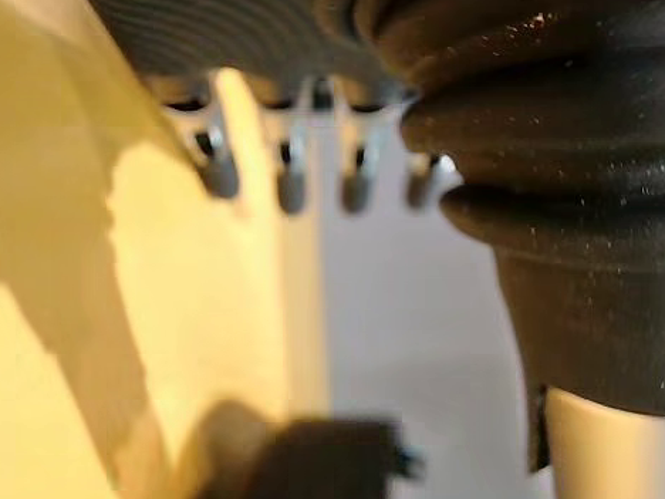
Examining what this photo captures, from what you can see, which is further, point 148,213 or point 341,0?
point 148,213

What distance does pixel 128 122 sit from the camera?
0.093 metres

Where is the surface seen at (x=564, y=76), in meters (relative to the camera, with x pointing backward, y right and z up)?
(-0.050, 0.025, 0.018)

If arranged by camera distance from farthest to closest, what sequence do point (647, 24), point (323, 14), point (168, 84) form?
point (168, 84) > point (323, 14) > point (647, 24)

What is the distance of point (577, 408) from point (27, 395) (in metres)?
0.078

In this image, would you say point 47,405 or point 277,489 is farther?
point 277,489

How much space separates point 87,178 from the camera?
7.8 centimetres

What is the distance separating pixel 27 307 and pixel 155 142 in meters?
0.056

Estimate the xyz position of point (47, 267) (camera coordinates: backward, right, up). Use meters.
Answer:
(-0.066, -0.045, -0.003)

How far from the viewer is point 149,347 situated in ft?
0.295

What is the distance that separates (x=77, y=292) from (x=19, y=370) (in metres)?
0.018

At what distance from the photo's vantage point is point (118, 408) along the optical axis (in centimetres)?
7.6

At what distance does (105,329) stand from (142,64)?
0.050 metres

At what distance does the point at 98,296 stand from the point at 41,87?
35mm

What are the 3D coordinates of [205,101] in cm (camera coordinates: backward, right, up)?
(-10.7, -3.1, 3.5)

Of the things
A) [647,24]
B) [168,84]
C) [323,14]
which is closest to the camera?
[647,24]

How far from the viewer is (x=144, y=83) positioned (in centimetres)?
9.7

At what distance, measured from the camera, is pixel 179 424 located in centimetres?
9.6

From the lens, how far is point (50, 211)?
0.068m

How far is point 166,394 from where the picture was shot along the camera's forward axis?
0.305ft

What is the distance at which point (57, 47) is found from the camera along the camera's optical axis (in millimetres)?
75

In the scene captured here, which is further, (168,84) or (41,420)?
(168,84)
